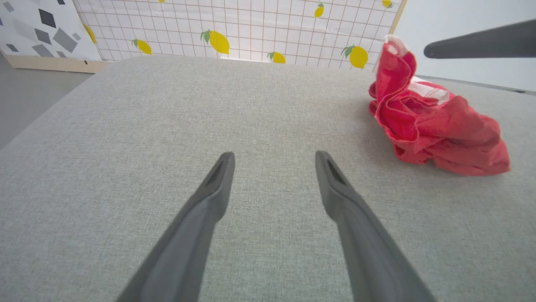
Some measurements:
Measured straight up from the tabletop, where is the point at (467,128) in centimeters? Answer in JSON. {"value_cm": 6.4}
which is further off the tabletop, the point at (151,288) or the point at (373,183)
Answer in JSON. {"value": "point at (151,288)"}
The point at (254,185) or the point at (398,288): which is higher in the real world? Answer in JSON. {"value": "point at (398,288)"}
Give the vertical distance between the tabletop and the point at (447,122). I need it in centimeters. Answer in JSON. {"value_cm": 5.9}
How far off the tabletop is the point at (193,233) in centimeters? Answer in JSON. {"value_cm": 10.7}
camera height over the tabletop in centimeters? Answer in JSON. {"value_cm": 17.7}
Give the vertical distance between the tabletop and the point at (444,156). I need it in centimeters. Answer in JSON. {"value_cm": 2.5}
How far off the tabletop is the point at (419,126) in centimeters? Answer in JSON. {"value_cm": 4.6}
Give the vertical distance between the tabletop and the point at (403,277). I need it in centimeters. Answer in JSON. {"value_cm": 11.9}
